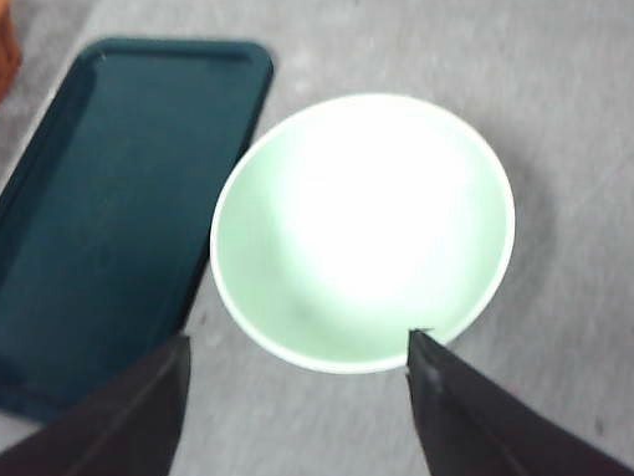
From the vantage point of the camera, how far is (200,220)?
1.086 feet

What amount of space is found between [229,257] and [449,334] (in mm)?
108

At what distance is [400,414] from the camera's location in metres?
0.268

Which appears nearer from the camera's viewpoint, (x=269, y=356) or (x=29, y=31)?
(x=269, y=356)

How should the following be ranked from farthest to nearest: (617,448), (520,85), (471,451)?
(520,85) → (617,448) → (471,451)

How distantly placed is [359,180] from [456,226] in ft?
0.204

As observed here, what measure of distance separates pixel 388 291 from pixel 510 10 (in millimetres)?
195

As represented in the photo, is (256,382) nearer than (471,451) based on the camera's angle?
No

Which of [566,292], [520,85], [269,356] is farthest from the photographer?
[520,85]

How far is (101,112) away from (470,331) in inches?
11.23

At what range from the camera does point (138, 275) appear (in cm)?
32.6

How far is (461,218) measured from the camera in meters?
0.288

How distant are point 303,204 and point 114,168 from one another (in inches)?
5.26

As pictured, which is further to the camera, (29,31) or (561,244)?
(29,31)

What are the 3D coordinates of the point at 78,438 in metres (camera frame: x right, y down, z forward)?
(-0.034, 0.029, 0.081)

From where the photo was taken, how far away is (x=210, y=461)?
278 millimetres

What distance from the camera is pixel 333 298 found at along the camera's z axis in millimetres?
299

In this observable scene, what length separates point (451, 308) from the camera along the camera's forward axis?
0.880 ft

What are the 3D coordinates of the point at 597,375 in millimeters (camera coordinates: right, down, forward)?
(123, 60, 255)

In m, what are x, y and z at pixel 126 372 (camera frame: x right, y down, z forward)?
(-0.036, 0.025, 0.105)

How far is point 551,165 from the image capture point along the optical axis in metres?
0.300

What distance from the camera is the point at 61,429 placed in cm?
8.4

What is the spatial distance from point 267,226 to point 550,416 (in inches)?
6.44
